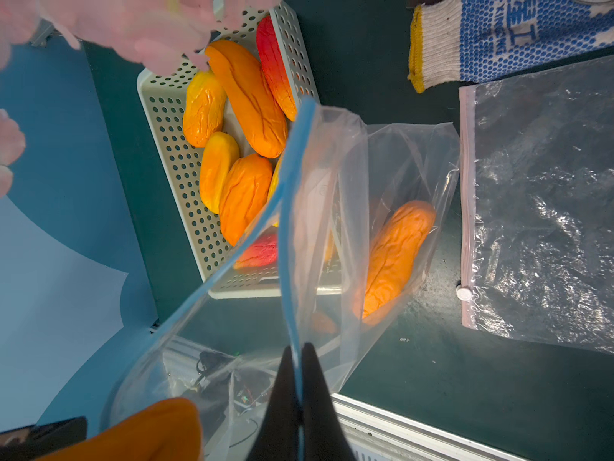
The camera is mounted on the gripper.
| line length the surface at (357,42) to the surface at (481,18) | 11.8 centimetres. |
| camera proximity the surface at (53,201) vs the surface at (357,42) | The surface at (357,42). |
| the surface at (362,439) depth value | 47.2 centimetres. |
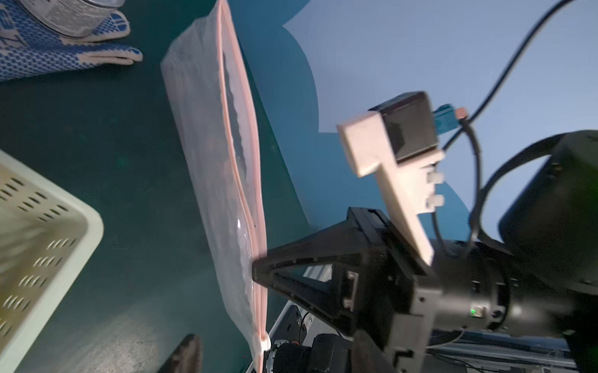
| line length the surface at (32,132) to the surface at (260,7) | 42.1 centimetres. |
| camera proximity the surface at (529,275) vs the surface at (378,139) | The surface at (378,139). |
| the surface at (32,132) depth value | 21.1 centimetres. |
